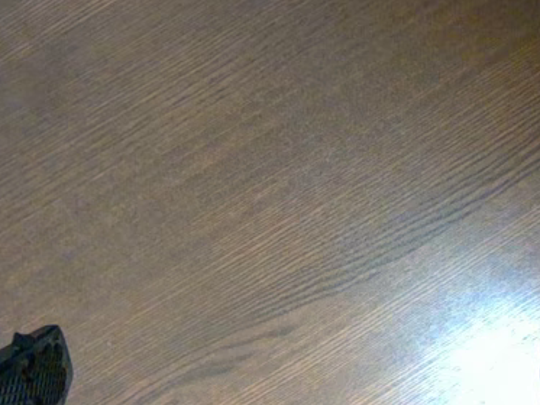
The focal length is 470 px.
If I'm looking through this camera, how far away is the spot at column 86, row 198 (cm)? Maybe 34.5 cm.
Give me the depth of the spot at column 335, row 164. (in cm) I'd say 34.5 cm.
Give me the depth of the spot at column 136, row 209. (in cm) Its depth is about 34.5 cm.
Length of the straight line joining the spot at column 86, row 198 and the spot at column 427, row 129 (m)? Straight line: 0.256 m.
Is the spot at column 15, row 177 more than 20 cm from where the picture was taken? yes
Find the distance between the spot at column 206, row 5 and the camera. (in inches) 13.6 in from the camera.
